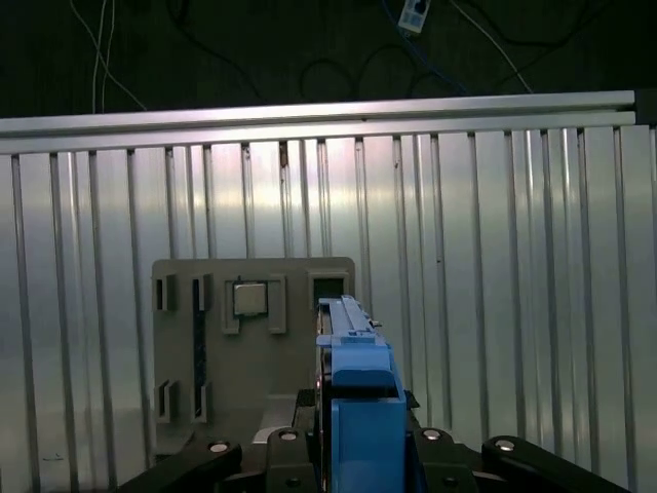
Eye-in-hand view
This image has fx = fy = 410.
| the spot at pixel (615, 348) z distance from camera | 438mm |
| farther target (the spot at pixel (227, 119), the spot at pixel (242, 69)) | the spot at pixel (242, 69) |
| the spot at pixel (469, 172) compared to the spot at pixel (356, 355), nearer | the spot at pixel (356, 355) |
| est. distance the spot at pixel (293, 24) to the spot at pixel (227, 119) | 990mm |
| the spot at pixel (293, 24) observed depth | 1241mm |
